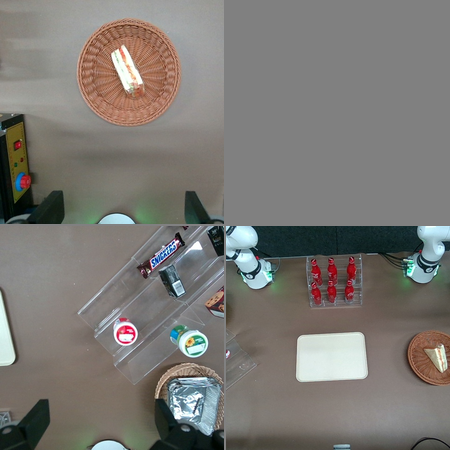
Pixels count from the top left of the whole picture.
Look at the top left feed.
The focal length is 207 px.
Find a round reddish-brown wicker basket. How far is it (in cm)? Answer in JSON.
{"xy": [98, 99], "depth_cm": 63.1}
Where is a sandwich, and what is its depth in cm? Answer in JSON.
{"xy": [126, 70], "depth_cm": 53.8}
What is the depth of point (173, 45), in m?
0.570
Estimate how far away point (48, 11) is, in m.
0.586
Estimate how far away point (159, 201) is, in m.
0.760
